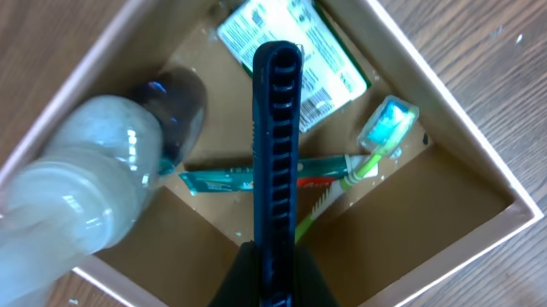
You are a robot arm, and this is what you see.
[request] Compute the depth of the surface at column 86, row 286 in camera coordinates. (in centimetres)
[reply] Looks like 30.1 cm.
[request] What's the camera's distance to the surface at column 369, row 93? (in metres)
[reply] Looks like 0.217 m.
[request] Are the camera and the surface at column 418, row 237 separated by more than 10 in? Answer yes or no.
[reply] no
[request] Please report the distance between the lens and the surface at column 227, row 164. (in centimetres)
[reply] 24.5 cm from the camera.
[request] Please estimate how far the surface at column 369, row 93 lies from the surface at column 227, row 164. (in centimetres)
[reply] That's roughly 12.1 cm.
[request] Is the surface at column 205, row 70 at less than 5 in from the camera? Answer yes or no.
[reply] no
